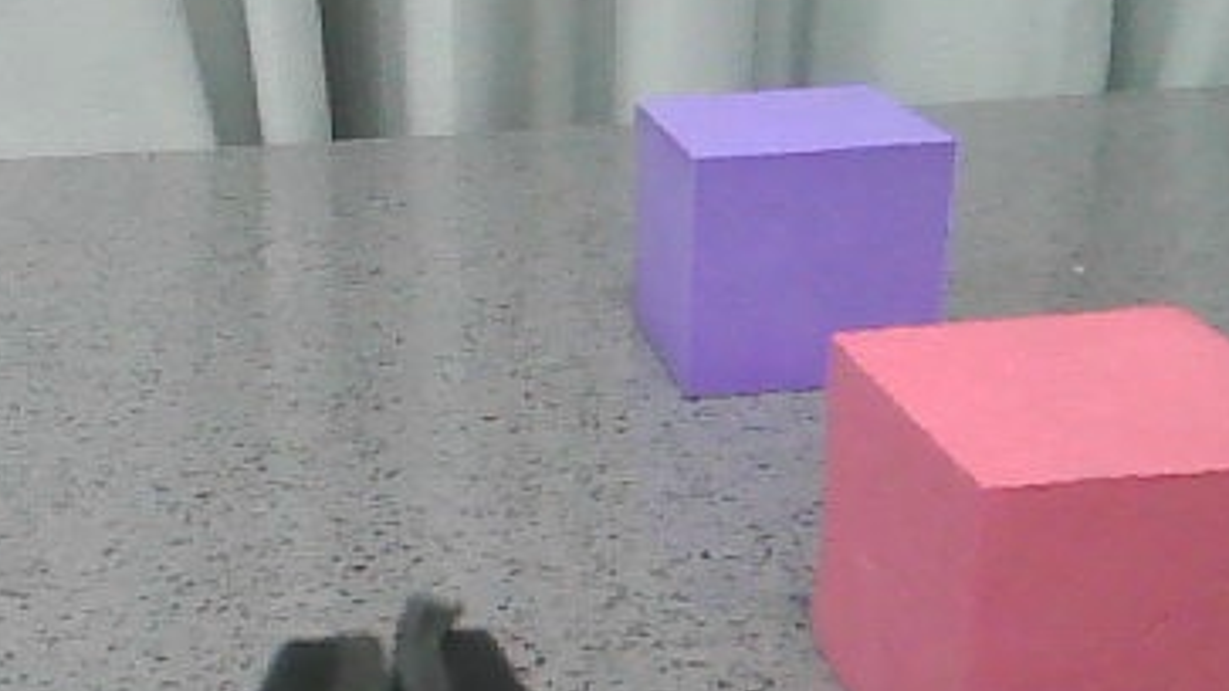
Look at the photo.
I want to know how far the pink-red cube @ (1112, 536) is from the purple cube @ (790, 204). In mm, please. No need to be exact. approx. 167 millimetres
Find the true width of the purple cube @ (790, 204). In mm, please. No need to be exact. approx. 76 millimetres
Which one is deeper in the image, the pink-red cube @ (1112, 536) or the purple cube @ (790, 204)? the purple cube
